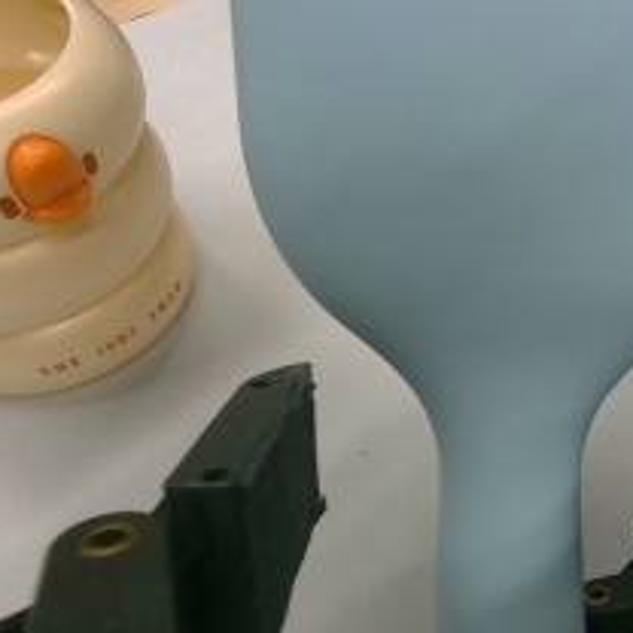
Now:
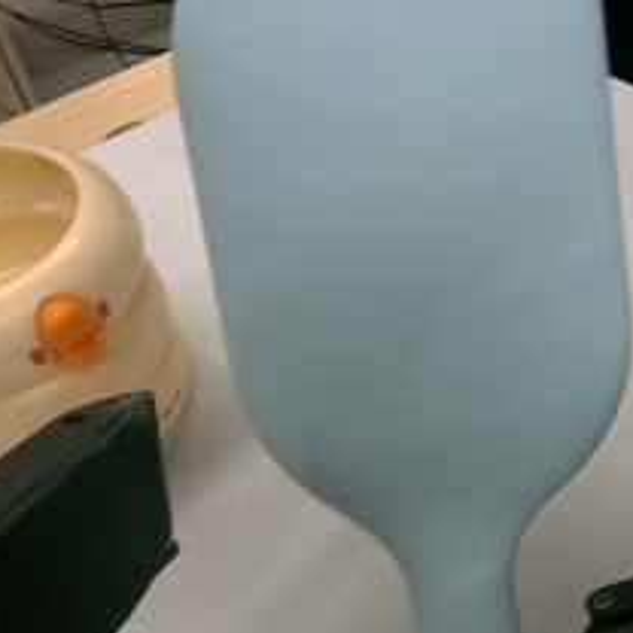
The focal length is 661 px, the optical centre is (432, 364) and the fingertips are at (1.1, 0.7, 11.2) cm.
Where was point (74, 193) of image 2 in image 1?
[67, 29]
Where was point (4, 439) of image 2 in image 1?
out of view
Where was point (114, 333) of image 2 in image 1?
[102, 197]
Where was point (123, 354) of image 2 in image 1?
[113, 226]
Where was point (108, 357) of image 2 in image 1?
[95, 226]
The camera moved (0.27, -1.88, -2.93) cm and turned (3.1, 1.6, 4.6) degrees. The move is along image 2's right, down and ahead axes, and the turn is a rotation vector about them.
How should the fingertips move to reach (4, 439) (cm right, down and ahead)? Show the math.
In image 1: out of view, so can't triangulate
Depth by eye ≈ 20.5 cm
Right of the camera = (x - centre x) · depth / focal length = (4 - 432) · 20.5 / 661 = -13.3 cm
Down from the camera = (y - centre y) · depth / focal length = (439 - 364) · 20.5 / 661 = 2.3 cm
Offset = (right, down, depth) - fingertips = (-13.3, 2.3, 20.5) - (1.1, 0.7, 11.2) = (-14.4, 1.6, 9.3) cm
Would closing now pinch that exact spot? no
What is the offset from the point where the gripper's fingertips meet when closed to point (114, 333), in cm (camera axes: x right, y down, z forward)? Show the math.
In image 1: (102, 197)
Lens distortion: small
With the camera's turn undone = (102, 197) rotated by (-3.1, -1.6, -4.6) degrees = (71, 260)
Shift in y = 260 - 333 = -73 px
Pixels from centre = 260 - 364 = -104 px
Depth = (focal length · move down - pixels from centre · move ahead) / shift = (661 · (-1.88) - (-104) · (-2.93)) / (-73) = (-1242.68 - 304.72) / (-73) = -1547.4 / (-73) = 21.2 cm
Right of the camera = (x - centre x) · depth / focal length = (114 - 432) · 21.2 / 661 = -10.2 cm
Down from the camera = (y - centre y) · depth / focal length = (333 - 364) · 21.2 / 661 = -1.0 cm
Offset = (right, down, depth) - fingertips = (-10.2, -1.0, 21.2) - (1.1, 0.7, 11.2) = (-11.3, -1.7, 10.0) cm
Would closing now pinch that exact spot? no
